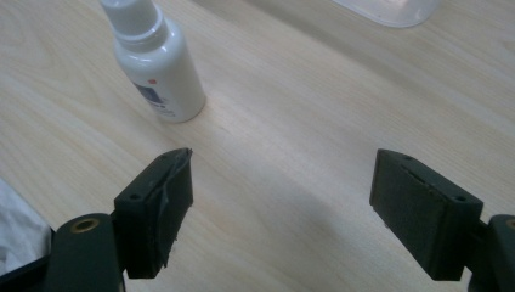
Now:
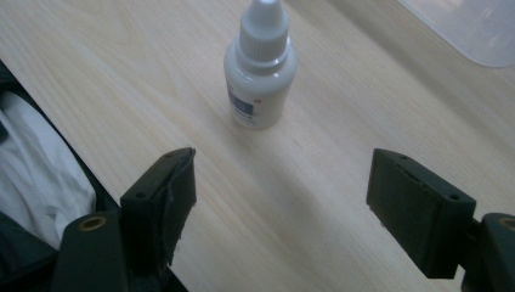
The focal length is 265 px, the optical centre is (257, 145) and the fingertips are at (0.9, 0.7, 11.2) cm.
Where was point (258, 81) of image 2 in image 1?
[145, 58]
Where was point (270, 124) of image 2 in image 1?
[193, 115]
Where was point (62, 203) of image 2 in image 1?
[11, 242]
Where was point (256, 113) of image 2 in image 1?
[165, 99]
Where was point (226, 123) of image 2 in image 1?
[151, 122]
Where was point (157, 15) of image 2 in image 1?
[78, 37]
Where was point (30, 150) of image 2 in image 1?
out of view
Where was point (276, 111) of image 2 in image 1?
[191, 97]
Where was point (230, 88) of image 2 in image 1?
[129, 76]
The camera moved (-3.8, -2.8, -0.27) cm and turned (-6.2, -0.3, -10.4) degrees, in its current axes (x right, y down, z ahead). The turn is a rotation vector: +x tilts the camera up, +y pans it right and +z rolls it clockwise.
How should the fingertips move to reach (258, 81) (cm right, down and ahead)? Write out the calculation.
Same point in image 1: (145, 58)
Lens distortion: small
With the camera's turn undone = (145, 58) rotated by (6.2, 0.3, 10.4) degrees = (162, 5)
Parallax in x = 162 - 258 = -96 px
Pixels from centre = 162 - 257 = -95 px
Depth = (focal length * move right - pixels from centre * move ahead) / parallax = (265 * (-3.8) - (-95) * (-0.27)) / (-96) = (-1007 - 25.65) / (-96) = -1032.65 / (-96) = 10.8 cm
Right of the camera = (x - centre x) * depth / focal length = (258 - 257) * 10.8 / 265 = 0.0 cm
Down from the camera = (y - centre y) * depth / focal length = (81 - 145) * 10.8 / 265 = -2.6 cm
Offset = (right, down, depth) - fingertips = (0.0, -2.6, 10.8) - (0.9, 0.7, 11.2) = (-0.9, -3.3, -0.4) cm
Would the fingertips close on that exact spot? no
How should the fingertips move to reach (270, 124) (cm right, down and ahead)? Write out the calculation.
Same point in image 1: (193, 115)
Lens distortion: small
With the camera's turn undone = (193, 115) rotated by (6.2, 0.3, 10.4) degrees = (202, 74)
Parallax in x = 202 - 270 = -68 px
Pixels from centre = 202 - 257 = -55 px
Depth = (focal length * move right - pixels from centre * move ahead) / parallax = (265 * (-3.8) - (-55) * (-0.27)) / (-68) = (-1007 - 14.85) / (-68) = -1021.85 / (-68) = 15.0 cm
Right of the camera = (x - centre x) * depth / focal length = (270 - 257) * 15.0 / 265 = 0.7 cm
Down from the camera = (y - centre y) * depth / focal length = (124 - 145) * 15.0 / 265 = -1.2 cm
Offset = (right, down, depth) - fingertips = (0.7, -1.2, 15.0) - (0.9, 0.7, 11.2) = (-0.2, -1.9, 3.8) cm
Would the fingertips close on that exact spot? no
